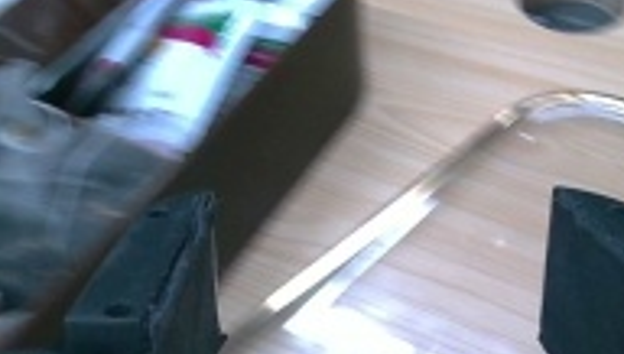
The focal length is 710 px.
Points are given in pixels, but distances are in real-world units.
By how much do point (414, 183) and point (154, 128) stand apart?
0.097 metres

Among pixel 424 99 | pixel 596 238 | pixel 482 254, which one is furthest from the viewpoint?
pixel 424 99

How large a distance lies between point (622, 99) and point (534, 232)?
7.9 cm

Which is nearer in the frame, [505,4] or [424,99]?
[424,99]

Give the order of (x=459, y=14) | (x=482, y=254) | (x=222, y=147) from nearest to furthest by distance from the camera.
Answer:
(x=222, y=147), (x=482, y=254), (x=459, y=14)

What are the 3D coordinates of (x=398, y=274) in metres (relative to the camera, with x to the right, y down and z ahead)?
(0.029, 0.033, 0.239)

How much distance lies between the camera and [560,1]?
0.329 metres

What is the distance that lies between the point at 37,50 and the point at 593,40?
238 mm

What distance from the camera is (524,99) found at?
0.288m

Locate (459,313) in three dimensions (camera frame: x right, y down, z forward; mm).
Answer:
(48, 44, 227)

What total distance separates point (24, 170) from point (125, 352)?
0.529 ft

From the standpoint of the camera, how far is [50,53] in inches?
11.97

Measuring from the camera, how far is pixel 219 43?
0.251 meters

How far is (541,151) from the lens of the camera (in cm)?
26.8

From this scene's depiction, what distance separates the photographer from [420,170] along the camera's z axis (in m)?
0.269

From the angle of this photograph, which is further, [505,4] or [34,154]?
[505,4]

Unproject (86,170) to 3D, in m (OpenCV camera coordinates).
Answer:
(-0.067, -0.002, 0.210)

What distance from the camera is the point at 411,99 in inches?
11.63

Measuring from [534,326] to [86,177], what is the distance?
0.476ft

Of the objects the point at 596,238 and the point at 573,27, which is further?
the point at 573,27

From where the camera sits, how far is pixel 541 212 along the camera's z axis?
249 millimetres

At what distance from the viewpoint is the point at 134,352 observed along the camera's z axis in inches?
2.69

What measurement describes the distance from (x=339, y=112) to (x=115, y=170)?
99mm
